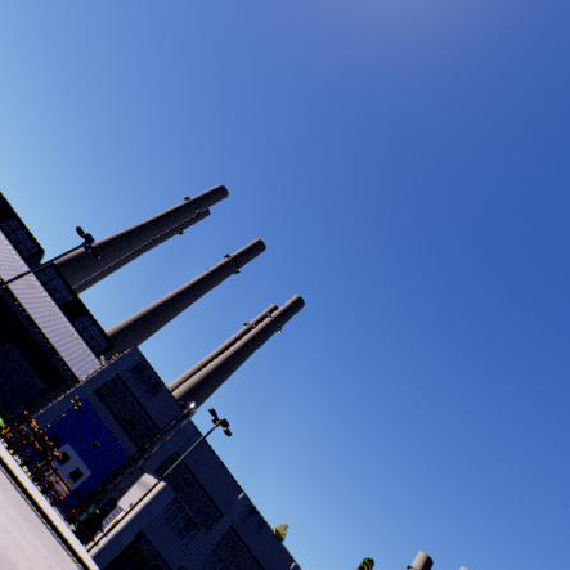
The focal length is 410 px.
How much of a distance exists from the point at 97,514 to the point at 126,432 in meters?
6.70

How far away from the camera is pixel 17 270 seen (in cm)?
3817

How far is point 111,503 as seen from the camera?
1289 inches

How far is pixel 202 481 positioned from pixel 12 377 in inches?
742

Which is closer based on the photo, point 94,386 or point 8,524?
point 8,524

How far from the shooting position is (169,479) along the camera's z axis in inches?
1422

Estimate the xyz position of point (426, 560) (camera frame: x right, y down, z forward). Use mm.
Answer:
(21298, 40262, 63663)

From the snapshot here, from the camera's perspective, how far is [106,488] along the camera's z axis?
32730 mm

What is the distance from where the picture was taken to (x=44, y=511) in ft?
70.2

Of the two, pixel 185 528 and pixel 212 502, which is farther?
pixel 212 502

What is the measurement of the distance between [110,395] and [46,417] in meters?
4.31

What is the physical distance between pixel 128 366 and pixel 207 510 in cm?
1377

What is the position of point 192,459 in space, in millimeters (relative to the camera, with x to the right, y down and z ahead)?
(-7573, 14473, 37145)

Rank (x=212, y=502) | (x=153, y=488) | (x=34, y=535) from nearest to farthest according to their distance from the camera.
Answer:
(x=34, y=535) → (x=153, y=488) → (x=212, y=502)

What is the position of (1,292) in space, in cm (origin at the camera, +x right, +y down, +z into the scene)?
(-2509, 38, 3934)

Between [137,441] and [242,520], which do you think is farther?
[242,520]

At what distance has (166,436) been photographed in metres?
35.4

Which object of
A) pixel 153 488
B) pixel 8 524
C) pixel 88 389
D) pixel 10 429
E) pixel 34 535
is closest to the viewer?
pixel 8 524

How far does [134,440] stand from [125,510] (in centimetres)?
664

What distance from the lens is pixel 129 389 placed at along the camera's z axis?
35895mm

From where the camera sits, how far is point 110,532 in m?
26.4

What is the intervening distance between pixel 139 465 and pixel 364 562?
2139 cm

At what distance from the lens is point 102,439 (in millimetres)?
34326
